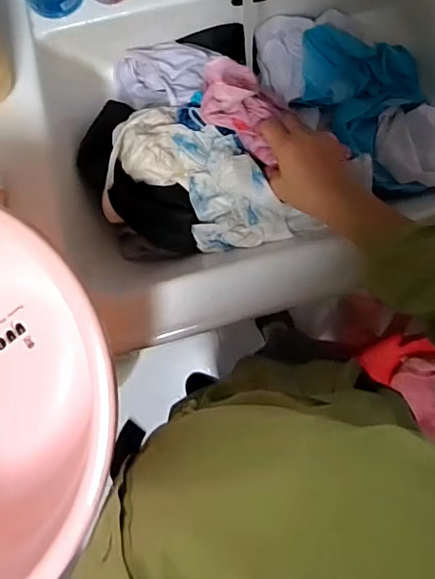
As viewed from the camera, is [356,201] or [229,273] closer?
[356,201]

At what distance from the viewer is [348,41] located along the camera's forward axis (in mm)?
542

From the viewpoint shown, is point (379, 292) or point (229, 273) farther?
point (229, 273)

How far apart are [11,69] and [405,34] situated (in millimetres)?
526

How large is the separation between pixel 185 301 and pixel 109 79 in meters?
0.33

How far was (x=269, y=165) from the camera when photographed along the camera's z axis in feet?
1.63

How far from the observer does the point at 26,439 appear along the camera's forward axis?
0.53m

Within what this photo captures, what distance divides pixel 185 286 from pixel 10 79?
0.986 ft

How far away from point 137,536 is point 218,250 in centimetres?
30.0

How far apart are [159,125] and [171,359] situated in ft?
3.04

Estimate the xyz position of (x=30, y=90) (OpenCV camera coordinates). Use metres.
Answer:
(-0.213, -0.227, 0.512)

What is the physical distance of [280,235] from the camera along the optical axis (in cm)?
53.0

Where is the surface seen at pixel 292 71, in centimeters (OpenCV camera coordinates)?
(9.7, -28.3, 57.0)

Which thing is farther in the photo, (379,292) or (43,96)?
(43,96)

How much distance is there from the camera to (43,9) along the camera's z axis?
1.623 feet

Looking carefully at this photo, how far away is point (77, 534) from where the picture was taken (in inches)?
16.28

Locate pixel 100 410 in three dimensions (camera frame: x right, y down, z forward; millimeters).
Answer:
(-85, 77, 402)

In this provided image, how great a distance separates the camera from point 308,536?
0.26m

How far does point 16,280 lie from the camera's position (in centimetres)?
50.7

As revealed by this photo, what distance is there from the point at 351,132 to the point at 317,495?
424 millimetres

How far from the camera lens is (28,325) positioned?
1.688 feet
